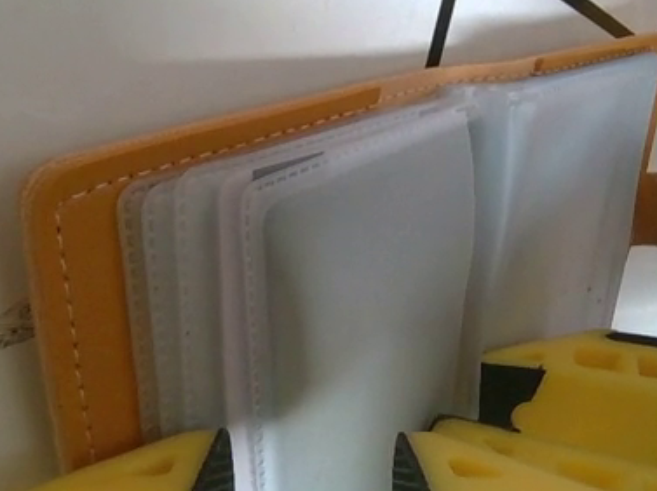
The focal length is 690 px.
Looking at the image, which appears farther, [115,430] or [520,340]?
[520,340]

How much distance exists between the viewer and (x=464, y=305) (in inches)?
5.37

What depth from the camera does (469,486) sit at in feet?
0.246

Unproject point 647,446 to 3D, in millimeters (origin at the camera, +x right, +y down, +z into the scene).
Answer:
(66, 42, 147)

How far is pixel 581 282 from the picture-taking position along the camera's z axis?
0.173 metres

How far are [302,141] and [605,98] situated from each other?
9.0 cm

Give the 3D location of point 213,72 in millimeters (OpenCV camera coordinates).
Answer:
(-15, -23, 90)

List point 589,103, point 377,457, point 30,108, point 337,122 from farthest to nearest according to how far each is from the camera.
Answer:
point 589,103 > point 377,457 > point 337,122 > point 30,108

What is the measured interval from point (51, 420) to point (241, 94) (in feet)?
0.162

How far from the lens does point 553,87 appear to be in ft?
0.431

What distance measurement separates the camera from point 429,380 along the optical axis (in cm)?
13.3

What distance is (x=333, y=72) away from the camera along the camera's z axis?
106 mm

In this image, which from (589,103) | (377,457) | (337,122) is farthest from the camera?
(589,103)

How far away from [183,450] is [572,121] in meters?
0.103

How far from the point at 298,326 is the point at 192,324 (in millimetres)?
18

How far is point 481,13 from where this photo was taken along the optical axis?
0.424 ft

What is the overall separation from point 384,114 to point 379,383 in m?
0.046

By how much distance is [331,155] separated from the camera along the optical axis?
0.095 metres

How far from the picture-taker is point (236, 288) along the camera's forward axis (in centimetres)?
8.8

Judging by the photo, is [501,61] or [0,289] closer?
[0,289]

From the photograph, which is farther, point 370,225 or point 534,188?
point 534,188

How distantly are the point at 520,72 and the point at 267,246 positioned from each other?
0.072m

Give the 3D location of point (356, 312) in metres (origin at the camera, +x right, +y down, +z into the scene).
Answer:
(0.004, 0.010, 0.108)
